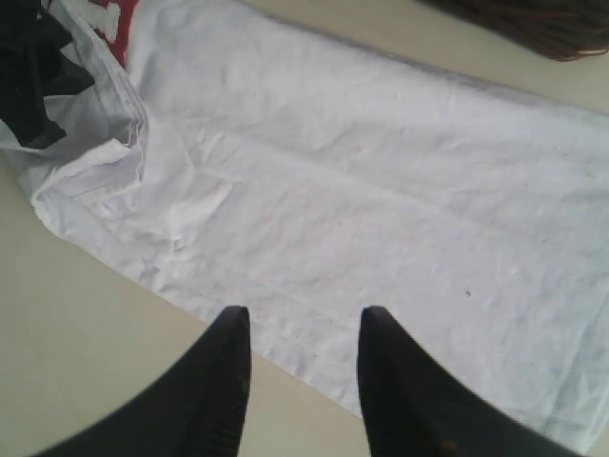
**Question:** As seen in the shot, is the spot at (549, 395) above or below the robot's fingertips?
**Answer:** The spot at (549, 395) appears below the robot's fingertips in the shot.

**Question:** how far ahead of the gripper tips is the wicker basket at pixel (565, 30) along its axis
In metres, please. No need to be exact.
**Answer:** 0.22 m more.

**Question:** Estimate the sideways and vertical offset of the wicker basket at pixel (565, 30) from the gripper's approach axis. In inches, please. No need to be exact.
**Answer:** To center the wicker basket at pixel (565, 30) on the tool axis, the gripper moves 7 in to the right and 3 in up.

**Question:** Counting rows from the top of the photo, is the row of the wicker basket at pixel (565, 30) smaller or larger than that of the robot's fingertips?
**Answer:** The row number is smaller for the wicker basket at pixel (565, 30).

